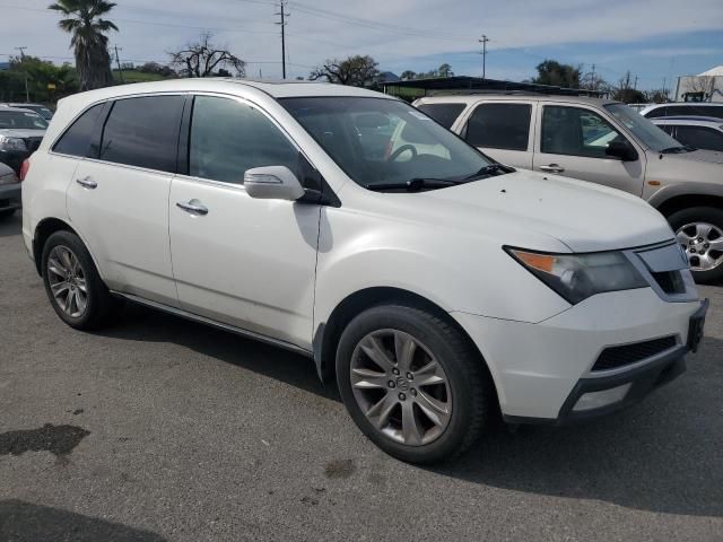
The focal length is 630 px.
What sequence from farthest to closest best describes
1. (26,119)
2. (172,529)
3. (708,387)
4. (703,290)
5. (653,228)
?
(26,119) → (703,290) → (708,387) → (653,228) → (172,529)

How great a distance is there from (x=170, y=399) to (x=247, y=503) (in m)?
1.18

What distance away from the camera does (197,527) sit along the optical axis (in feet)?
8.53

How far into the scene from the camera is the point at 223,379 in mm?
3971

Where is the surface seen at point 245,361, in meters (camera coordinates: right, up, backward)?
(-0.78, -0.61, -4.25)

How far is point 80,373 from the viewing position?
4074 millimetres

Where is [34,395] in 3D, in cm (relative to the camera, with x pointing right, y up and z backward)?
(-195, -74, -377)

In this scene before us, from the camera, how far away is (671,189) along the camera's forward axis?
615 centimetres

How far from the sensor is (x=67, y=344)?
4.54 m

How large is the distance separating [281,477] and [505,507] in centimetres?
102

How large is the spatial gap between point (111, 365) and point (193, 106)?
1.78m

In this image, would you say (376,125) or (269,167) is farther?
(376,125)

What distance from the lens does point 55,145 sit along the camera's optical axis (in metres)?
4.68

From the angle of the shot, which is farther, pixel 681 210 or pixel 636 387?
pixel 681 210

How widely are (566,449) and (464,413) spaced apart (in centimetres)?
76

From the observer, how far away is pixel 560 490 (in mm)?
2844

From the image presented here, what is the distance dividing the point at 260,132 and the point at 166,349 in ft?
5.99

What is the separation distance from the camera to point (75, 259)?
4531 millimetres

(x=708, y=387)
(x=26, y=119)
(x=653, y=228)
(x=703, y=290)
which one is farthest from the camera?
(x=26, y=119)

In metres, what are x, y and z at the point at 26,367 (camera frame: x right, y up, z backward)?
(-2.21, -0.64, -4.17)

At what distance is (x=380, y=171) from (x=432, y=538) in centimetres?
183

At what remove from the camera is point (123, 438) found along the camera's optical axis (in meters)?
3.28

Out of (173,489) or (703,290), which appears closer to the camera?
(173,489)
